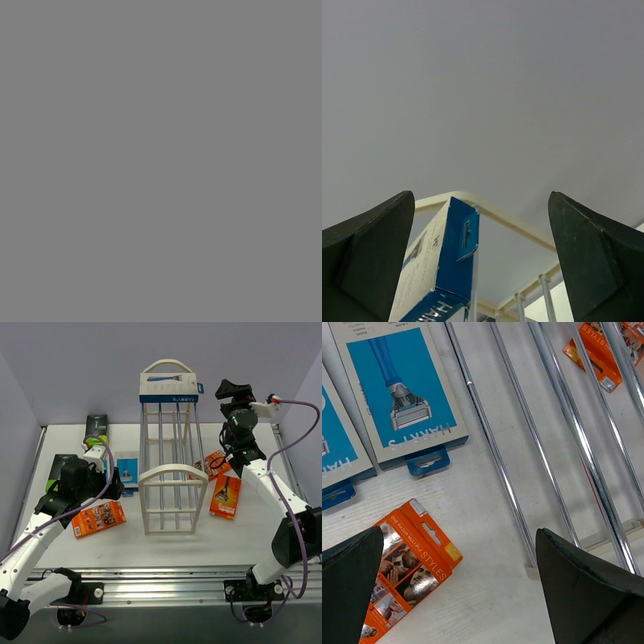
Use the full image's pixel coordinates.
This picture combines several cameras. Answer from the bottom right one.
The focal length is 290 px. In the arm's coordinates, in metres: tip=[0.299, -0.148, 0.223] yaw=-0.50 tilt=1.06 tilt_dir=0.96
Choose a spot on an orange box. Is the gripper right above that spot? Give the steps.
Orange box: pixel (409, 565)
Where the gripper would land: (435, 541)
Gap right in the picture ≈ -0.029 m
Gap up in the picture ≈ -0.027 m
Picture right, in the arm's axes = (cos(yaw), sin(yaw)) = (cos(-0.50), sin(-0.50)) = (0.878, -0.479)
Picture up, in the arm's axes = (-sin(yaw), cos(yaw)) = (0.479, 0.878)
Move = gap right × picture right + gap up × picture up = -0.029 × (0.878, -0.479) + (-0.027) × (0.479, 0.878) = (-0.038, -0.010) m
New position = tip + move = (0.299, -0.148) + (-0.038, -0.010) = (0.261, -0.158) m
Distance to move = √((-0.038)² + (-0.010)²) = 0.039 m
Lined up (within 0.02 m)? 0.039 ≥ 0.02, so no
